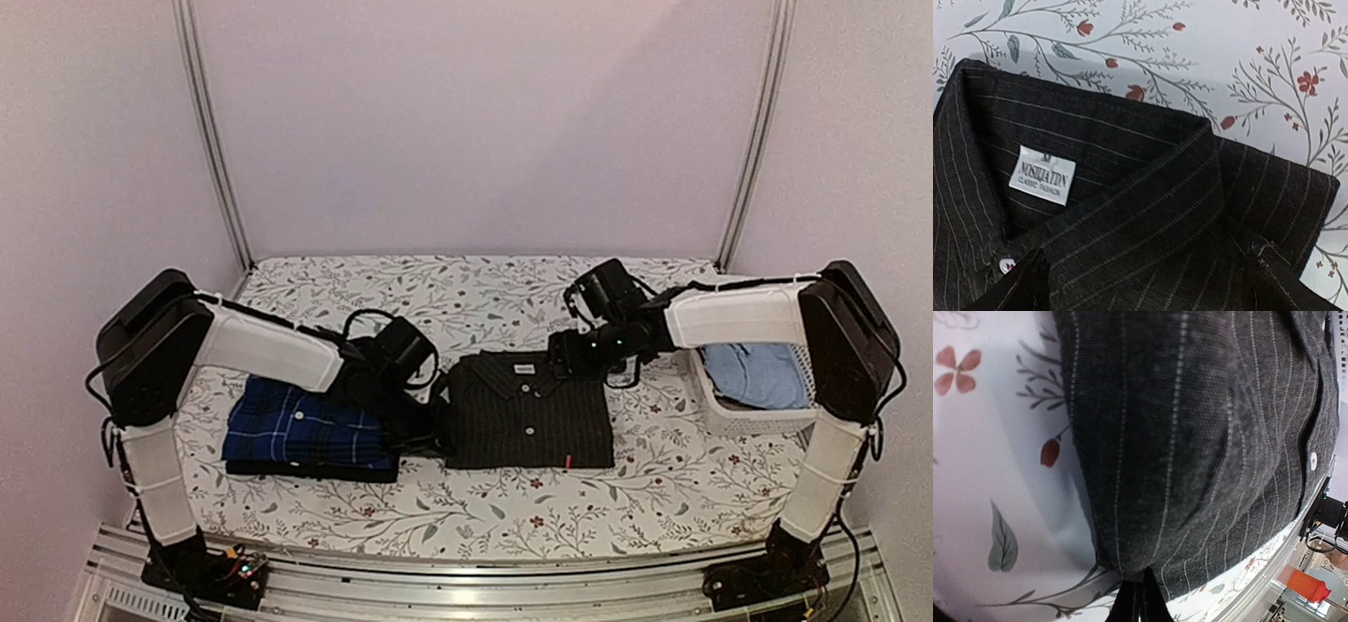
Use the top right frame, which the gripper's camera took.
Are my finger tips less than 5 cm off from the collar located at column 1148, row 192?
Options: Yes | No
Yes
